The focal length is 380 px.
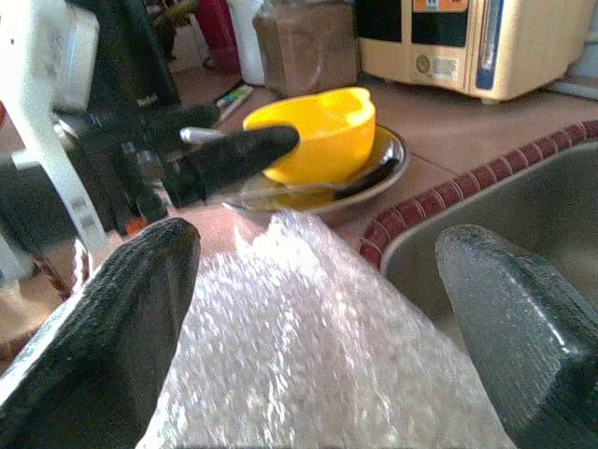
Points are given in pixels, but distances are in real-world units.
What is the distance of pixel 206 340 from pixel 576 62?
0.498m

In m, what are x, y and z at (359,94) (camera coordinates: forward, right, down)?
(0.333, 0.056, -0.111)

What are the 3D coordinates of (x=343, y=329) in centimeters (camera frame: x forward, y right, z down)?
(16.4, 2.1, 4.9)

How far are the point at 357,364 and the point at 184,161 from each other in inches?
4.90

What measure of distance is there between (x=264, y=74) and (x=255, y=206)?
1.112 ft

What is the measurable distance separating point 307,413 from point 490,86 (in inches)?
13.74

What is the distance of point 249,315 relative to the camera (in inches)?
7.36

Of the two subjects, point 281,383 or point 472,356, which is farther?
point 281,383

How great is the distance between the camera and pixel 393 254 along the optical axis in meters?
0.266

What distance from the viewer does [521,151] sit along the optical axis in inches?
12.61

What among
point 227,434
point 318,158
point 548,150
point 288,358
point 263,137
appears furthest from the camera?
point 548,150

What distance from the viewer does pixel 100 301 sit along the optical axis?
0.062m

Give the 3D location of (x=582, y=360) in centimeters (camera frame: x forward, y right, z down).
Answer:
(5.4, 4.2, 2.1)

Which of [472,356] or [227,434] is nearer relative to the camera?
[472,356]

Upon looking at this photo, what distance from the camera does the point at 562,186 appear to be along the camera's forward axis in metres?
0.342

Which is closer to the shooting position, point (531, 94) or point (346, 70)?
point (531, 94)

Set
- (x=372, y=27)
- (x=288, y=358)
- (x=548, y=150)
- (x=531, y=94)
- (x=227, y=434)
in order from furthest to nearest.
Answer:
(x=372, y=27)
(x=531, y=94)
(x=548, y=150)
(x=288, y=358)
(x=227, y=434)

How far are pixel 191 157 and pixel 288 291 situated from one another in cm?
8.4

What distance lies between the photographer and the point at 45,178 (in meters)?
0.160

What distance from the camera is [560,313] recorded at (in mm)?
60

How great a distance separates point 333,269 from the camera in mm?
193

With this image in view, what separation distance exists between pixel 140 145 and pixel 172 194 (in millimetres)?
30

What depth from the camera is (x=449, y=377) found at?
0.441ft
